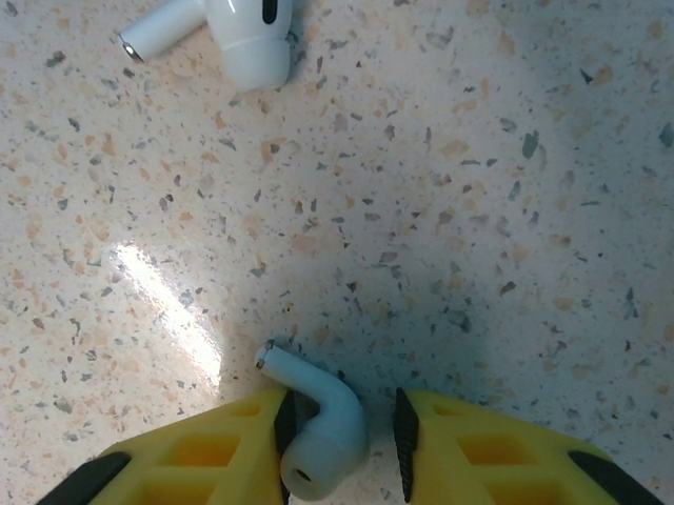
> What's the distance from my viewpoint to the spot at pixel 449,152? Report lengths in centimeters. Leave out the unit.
8.2
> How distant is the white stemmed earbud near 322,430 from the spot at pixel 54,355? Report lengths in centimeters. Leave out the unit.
6.5
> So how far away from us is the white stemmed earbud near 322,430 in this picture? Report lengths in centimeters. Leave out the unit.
8.2
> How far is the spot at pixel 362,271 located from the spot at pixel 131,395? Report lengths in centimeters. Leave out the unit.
6.2
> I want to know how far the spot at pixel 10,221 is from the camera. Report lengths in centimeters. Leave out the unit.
8.9
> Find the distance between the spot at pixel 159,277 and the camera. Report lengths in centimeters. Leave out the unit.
9.0
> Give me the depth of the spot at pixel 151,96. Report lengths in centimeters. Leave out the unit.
8.3
